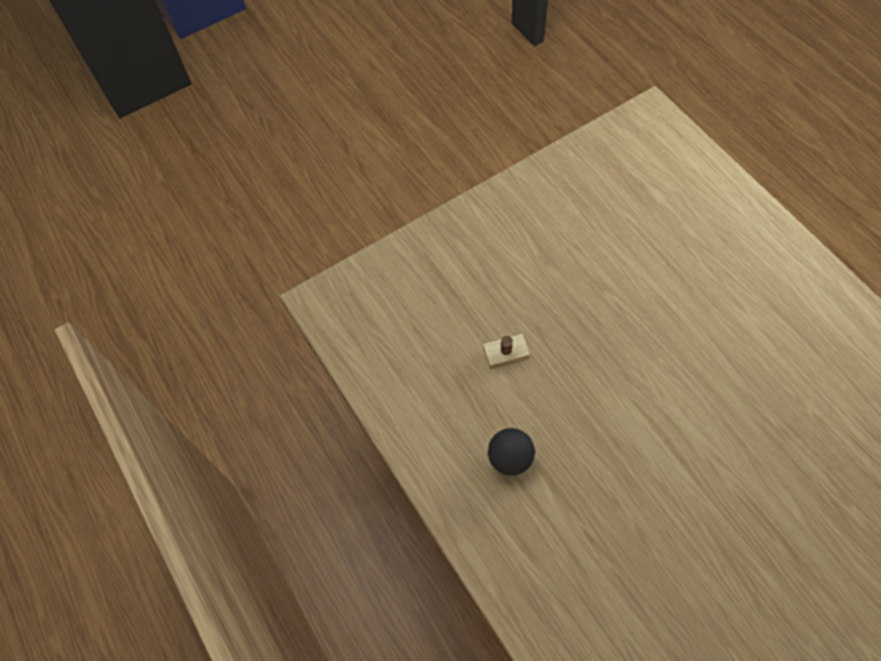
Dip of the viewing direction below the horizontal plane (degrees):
63
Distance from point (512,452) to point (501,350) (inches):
7
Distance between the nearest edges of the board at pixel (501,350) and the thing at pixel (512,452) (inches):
4
